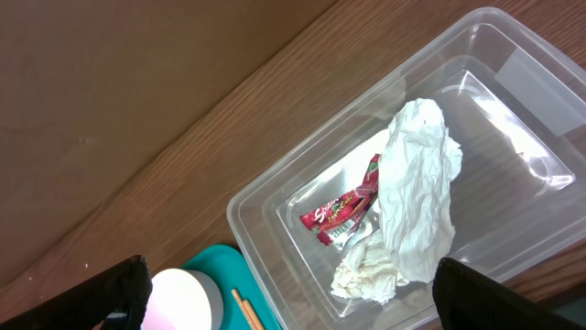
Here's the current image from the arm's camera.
Could you estimate how far the red shiny snack wrapper at pixel (346, 206) is from the fingertips of the gripper? [cm] Reply in plain English.
24.2 centimeters.
Tell me the distance from the camera to the teal tray at pixel (221, 262). [cm] Reply in plain English.
It's about 42.7 centimeters away.
Estimate the left/right move needed to align the gripper with the teal tray at pixel (221, 262). [cm] Reply in plain English.
From here, 10.2 centimeters left.
